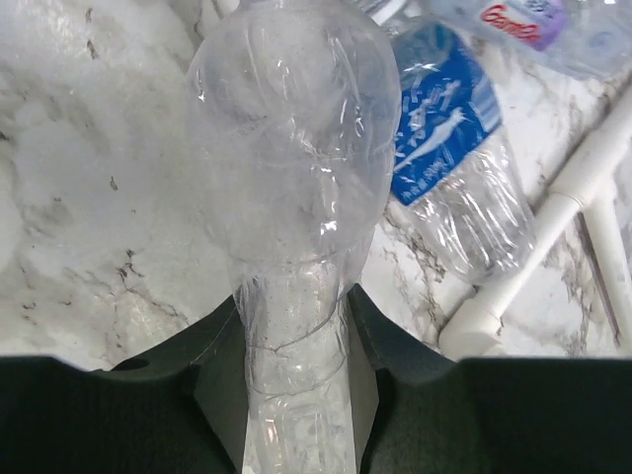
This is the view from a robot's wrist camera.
Question: Give me the direct distance from the point at (361, 29) to the point at (569, 329). Measure in centimetres. Answer in a sentence.
Answer: Measured in 3D, the distance from the point at (361, 29) to the point at (569, 329) is 48.0 cm.

Question: how far away is the point at (361, 29) from the camera in this shot
Measure in centimetres. Answer in a sentence.
Answer: The point at (361, 29) has a depth from the camera of 10.4 cm.

Question: Compare the depth of the point at (586, 103) and the point at (569, 329); which is closer to the camera? Answer in a sentence.
Answer: Of the two, the point at (586, 103) and the point at (569, 329), the one nearest the camera is the point at (586, 103).

Question: Need depth of the point at (163, 114) from the camera. Measure in centimetres. Answer in a sentence.
Answer: Seen from the camera, the point at (163, 114) lies at a depth of 17.2 cm.

Question: Does the point at (131, 150) fall at a range of less than 10 cm from the camera?
Answer: no

Question: So how far away from us is the point at (333, 175) in this picture? Measure in centimetres. Answer in a sentence.
Answer: The point at (333, 175) lies at roughly 11.1 cm from the camera.

